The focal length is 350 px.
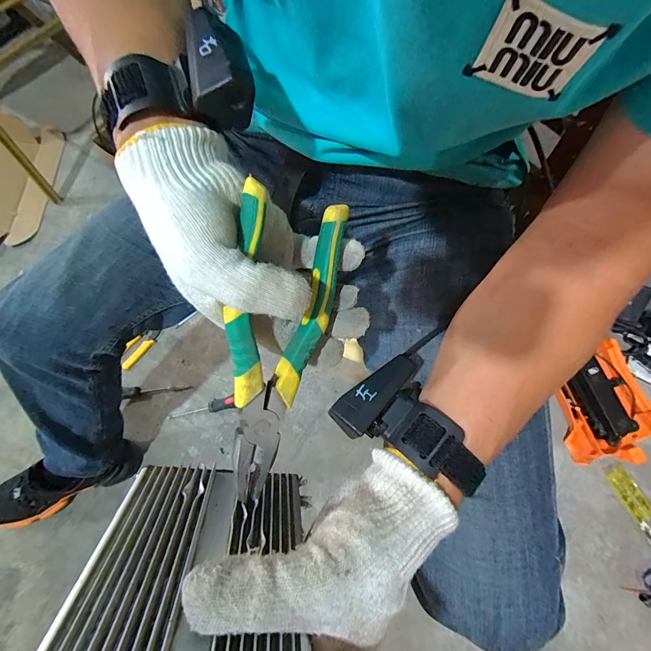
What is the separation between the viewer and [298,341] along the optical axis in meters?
0.23

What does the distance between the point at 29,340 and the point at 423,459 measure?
43.8cm

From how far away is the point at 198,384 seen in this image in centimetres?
80.0

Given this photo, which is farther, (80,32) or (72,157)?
(72,157)

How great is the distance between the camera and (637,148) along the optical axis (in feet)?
0.56

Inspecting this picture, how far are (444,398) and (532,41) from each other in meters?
0.19

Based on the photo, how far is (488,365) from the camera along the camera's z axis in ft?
0.74

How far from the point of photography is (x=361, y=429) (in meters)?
0.24

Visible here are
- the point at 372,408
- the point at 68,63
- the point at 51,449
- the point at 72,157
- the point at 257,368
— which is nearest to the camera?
the point at 257,368

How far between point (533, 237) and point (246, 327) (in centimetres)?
21.2

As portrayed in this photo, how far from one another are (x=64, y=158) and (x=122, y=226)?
3.026ft

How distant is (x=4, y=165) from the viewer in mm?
1123

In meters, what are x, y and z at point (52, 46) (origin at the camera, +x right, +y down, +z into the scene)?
(-0.899, -0.919, 1.169)

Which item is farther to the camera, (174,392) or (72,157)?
(72,157)

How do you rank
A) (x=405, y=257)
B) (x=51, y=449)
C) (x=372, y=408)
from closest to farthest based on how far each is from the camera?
(x=372, y=408) < (x=405, y=257) < (x=51, y=449)

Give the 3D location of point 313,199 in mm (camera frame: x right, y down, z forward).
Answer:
(-10, -118, 327)

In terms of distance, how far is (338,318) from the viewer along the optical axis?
24.5 centimetres

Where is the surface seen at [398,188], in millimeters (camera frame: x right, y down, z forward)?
(68, -127, 320)

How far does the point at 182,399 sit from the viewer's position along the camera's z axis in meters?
0.79

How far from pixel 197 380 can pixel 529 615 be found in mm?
725

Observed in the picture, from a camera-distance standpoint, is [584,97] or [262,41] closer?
[584,97]

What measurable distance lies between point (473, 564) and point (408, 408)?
10.7 centimetres

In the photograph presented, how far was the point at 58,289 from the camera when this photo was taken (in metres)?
0.38
